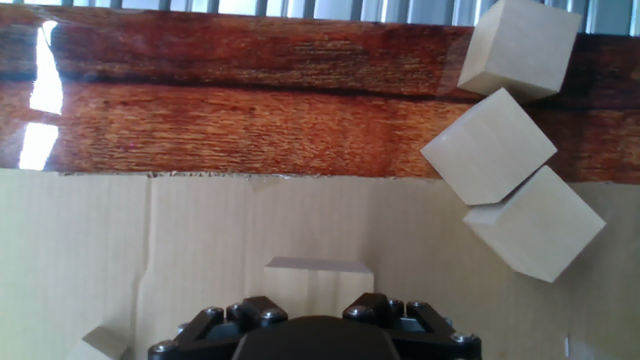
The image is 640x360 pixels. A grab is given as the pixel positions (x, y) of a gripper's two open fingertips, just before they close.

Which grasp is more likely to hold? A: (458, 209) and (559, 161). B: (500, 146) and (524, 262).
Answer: A

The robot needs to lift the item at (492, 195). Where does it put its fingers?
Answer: [[457, 214], [555, 156]]

